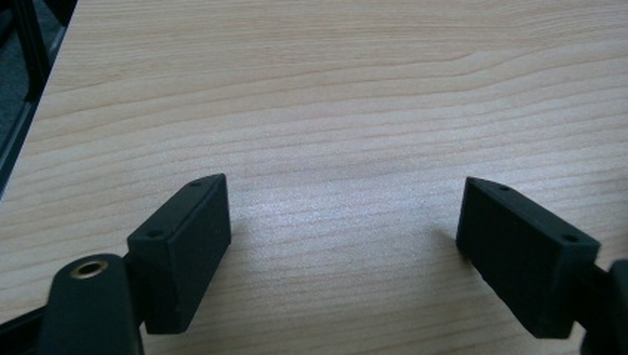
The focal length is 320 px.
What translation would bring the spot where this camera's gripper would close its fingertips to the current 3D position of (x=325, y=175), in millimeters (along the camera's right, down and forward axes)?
(-6, -8, 4)

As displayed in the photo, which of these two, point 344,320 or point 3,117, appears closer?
point 344,320

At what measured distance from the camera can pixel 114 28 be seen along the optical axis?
15.5cm

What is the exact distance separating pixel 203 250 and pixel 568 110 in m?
0.150

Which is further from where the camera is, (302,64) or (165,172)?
(302,64)

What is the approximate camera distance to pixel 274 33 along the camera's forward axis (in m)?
0.154

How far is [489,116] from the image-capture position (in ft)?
0.429

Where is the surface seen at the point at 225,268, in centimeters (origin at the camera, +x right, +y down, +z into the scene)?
(-2.8, 2.9, 10.2)

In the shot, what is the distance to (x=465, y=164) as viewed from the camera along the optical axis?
0.120 metres

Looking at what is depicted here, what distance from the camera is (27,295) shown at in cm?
9.7

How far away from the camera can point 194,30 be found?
0.155 meters

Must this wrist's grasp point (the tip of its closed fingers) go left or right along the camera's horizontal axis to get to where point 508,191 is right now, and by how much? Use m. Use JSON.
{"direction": "right", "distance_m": 0.040}

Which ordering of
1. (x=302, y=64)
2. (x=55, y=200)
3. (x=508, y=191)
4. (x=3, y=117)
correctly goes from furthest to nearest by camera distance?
(x=3, y=117) > (x=302, y=64) > (x=55, y=200) > (x=508, y=191)

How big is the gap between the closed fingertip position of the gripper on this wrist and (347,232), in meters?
0.013

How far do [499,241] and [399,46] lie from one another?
0.351ft

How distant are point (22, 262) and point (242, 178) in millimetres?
74

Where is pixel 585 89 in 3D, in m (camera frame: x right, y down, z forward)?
(0.118, -0.038, 0.138)

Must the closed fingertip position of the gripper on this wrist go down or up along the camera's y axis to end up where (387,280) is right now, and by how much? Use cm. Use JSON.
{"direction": "down", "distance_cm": 2.5}

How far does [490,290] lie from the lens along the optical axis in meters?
0.099

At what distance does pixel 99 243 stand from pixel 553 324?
0.126 m

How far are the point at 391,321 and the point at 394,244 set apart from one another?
24 mm

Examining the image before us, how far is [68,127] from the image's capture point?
0.417 ft

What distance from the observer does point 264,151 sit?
0.122 m

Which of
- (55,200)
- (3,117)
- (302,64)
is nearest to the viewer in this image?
(55,200)

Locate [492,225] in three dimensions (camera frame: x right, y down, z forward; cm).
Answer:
(4.4, 1.2, 7.9)

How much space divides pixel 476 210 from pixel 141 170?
11.2 centimetres
